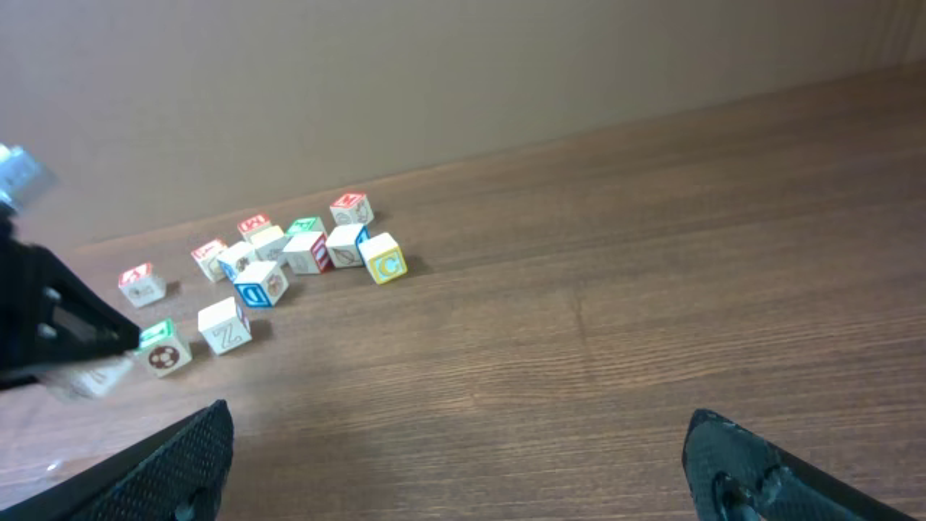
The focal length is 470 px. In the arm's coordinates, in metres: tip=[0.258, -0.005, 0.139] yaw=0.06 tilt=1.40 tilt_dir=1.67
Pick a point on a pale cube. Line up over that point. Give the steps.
Pale cube: at (262, 282)
Going straight down, the gripper lands: below the picture
Error right in the picture ≈ -0.205 m
Error up in the picture ≈ 0.269 m
Picture right, in the arm's axes = (cos(yaw), sin(yaw)) = (cos(0.06), sin(0.06)) = (0.998, 0.060)
Picture up, in the arm's axes = (-sin(yaw), cos(yaw)) = (-0.060, 0.998)
Move = error right * picture right + error up * picture up = -0.205 * (0.998, 0.060) + 0.269 * (-0.060, 0.998) = (-0.221, 0.256) m
Target = tip + move = (0.258, -0.005) + (-0.221, 0.256) = (0.037, 0.251) m
Length of the move = sqrt((-0.221)^2 + 0.256^2) = 0.338 m
Lined up to begin with (within 0.02 m)? 0.338 >= 0.02, so no
